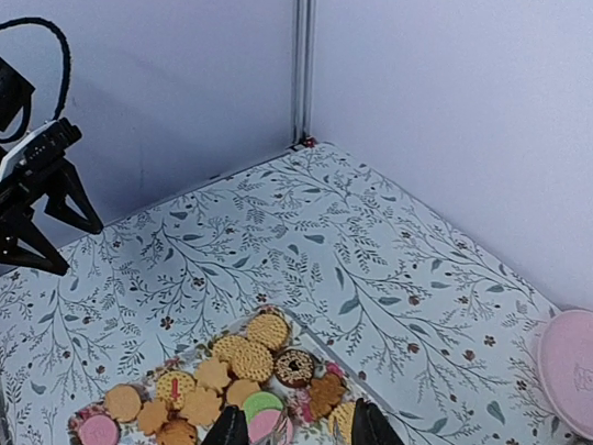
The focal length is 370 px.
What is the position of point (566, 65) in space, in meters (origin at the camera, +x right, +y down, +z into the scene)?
(0.327, -0.192, 0.345)

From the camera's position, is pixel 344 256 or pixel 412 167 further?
pixel 412 167

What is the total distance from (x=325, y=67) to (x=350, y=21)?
0.120 meters

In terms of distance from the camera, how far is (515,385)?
1.223ft

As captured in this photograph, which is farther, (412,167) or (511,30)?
(412,167)

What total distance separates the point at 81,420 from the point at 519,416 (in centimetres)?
49.6

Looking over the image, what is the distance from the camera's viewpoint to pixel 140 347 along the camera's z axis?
0.411 meters

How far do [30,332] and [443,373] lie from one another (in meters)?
0.538

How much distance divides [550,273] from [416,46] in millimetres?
399

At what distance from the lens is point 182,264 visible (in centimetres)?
51.5

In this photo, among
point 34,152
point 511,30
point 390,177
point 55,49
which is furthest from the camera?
point 390,177

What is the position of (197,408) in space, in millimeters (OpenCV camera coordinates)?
(-101, 189, 340)

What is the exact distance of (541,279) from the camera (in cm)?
48.5

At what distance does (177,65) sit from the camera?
1.859ft

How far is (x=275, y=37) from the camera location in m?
0.653

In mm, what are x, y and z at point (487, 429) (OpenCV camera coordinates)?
(212, 228, 335)

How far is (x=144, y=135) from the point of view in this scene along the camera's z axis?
1.978 ft

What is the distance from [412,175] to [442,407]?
15.70 inches

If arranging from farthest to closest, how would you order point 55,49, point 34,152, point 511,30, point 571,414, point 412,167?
point 412,167, point 55,49, point 511,30, point 571,414, point 34,152

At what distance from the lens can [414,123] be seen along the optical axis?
584 millimetres

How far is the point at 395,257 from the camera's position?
21.04 inches

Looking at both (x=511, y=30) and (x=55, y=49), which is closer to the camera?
(x=511, y=30)

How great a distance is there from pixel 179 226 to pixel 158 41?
302mm
